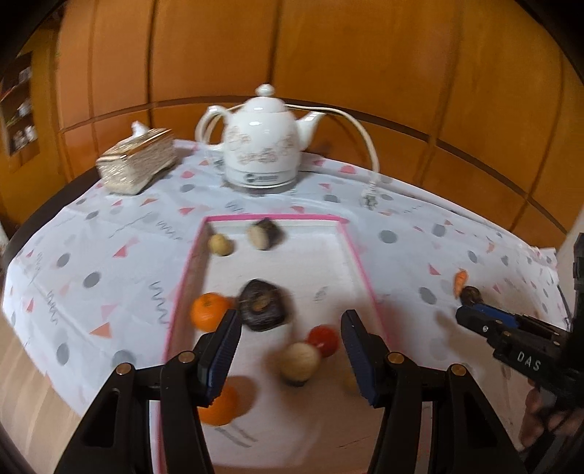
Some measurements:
**Question:** i need the depth for the surface at (370, 257)
**Answer:** ~29.4 cm.

**Question:** The surface at (125, 124) or the surface at (300, 301): which one is nearer the camera?
**Answer:** The surface at (300, 301).

**Question:** Now determine: the surface at (453, 347) or the surface at (248, 145), which is farther from the camera?
**Answer:** The surface at (248, 145).

